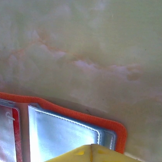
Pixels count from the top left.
The gripper's remaining advance to be level with the wallet at x=79, y=112 is 2.2 cm.
Aiming the tool tip at the wallet at x=79, y=112 without moving forward requires 0.8 cm left and 1.5 cm up.
